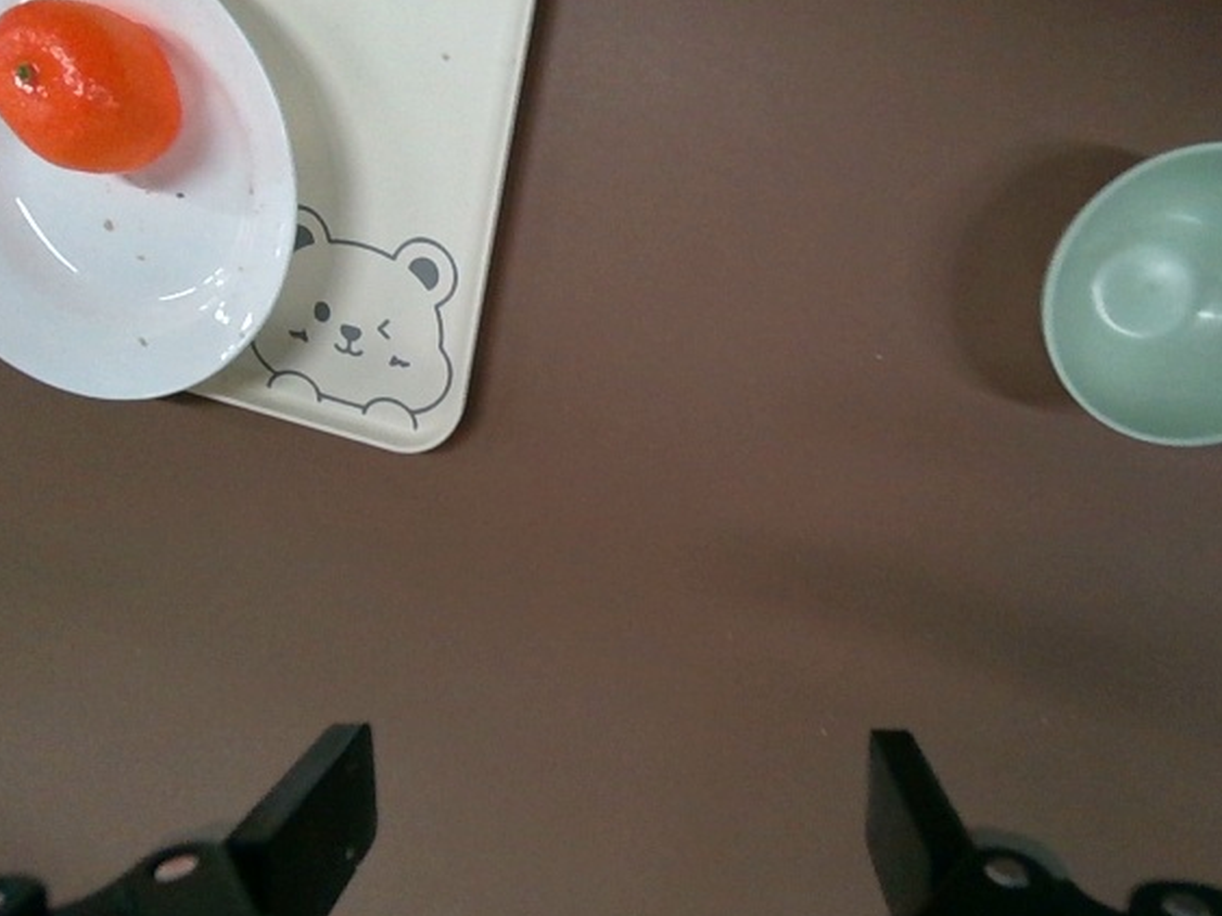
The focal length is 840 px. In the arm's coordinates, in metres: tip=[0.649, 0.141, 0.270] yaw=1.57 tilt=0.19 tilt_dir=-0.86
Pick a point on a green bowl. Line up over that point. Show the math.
Green bowl: at (1205, 291)
Spot straight below the gripper: (736, 434)
Offset right in the picture ≈ 0.209 m
Offset up in the picture ≈ 0.072 m
Picture right, in the arm's axes = (cos(yaw), sin(yaw)) = (cos(1.57), sin(1.57)) = (0.001, 1.000)
Picture up, in the arm's axes = (-sin(yaw), cos(yaw)) = (-1.000, 0.001)
Move = offset right × picture right + offset up × picture up = 0.209 × (0.001, 1.000) + 0.072 × (-1.000, 0.001) = (-0.072, 0.209) m
New position = tip + move = (0.649, 0.141) + (-0.072, 0.209) = (0.577, 0.350) m
Distance to move = √((-0.072)² + 0.209²) = 0.221 m
Lined up to begin with (within 0.02 m)? 0.221 ≥ 0.02, so no
